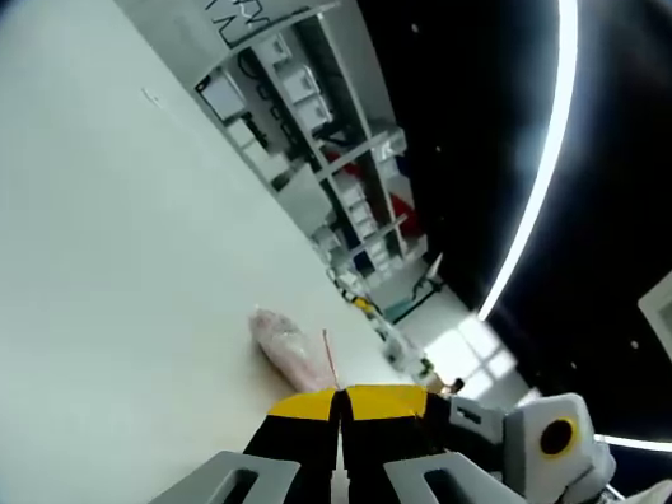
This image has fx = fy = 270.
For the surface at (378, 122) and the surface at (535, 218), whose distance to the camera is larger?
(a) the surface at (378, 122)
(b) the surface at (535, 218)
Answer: (a) the surface at (378, 122)
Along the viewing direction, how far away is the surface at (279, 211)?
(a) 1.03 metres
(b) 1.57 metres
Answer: (a) 1.03 metres
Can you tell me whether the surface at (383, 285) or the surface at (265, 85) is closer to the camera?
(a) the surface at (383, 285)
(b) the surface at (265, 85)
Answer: (b) the surface at (265, 85)
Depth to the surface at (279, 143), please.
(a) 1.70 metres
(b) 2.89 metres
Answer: (b) 2.89 metres
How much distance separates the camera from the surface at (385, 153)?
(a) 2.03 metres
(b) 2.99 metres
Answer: (b) 2.99 metres
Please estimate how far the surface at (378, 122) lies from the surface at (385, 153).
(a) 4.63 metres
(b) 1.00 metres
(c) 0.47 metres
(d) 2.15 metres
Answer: (c) 0.47 metres
